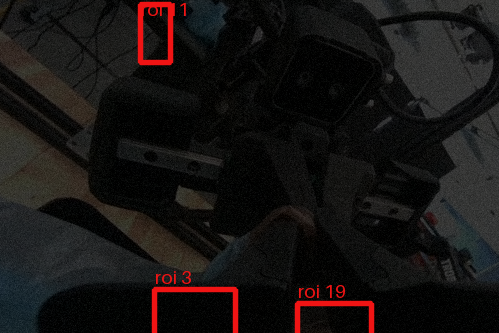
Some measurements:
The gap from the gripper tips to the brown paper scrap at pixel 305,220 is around 0.015 metres.
